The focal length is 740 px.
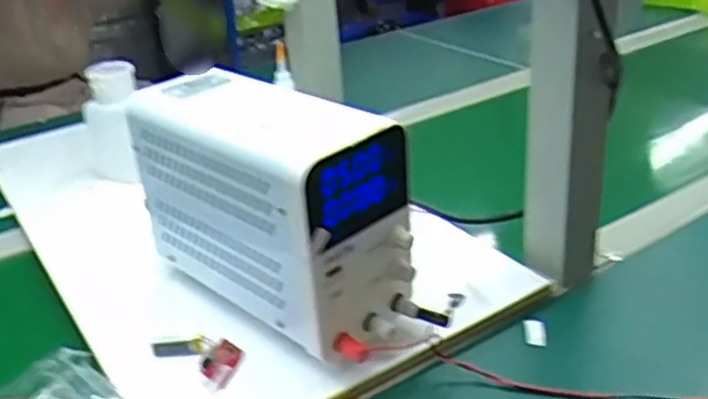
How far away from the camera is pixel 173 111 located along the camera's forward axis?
0.508m

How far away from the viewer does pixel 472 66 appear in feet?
3.799

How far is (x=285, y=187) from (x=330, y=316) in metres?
0.090

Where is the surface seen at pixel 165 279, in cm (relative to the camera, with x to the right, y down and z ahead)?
(-15.4, 6.5, 60.4)

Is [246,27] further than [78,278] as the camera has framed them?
Yes

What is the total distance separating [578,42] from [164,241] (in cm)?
33.3

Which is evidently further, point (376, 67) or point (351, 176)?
point (376, 67)

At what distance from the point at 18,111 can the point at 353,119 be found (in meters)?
2.020

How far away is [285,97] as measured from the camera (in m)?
0.503

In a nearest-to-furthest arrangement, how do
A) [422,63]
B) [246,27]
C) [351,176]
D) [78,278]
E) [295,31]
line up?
[351,176] < [78,278] < [295,31] < [422,63] < [246,27]

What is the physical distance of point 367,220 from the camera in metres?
0.457

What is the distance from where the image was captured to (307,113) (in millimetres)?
471

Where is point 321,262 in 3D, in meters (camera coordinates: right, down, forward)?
(-0.019, 0.037, 0.435)

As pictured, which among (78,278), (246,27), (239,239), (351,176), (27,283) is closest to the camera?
(351,176)

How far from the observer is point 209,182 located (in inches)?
19.20

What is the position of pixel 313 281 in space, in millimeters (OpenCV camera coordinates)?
(-24, 49, 441)

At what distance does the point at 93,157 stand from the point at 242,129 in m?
0.384

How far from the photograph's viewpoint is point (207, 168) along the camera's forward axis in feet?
1.588

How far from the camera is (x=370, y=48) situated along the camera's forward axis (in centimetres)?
135.0

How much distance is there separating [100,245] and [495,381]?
410mm

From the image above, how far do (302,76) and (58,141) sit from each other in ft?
0.926

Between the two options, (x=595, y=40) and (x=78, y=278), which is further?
(x=78, y=278)

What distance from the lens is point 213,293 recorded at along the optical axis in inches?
21.50
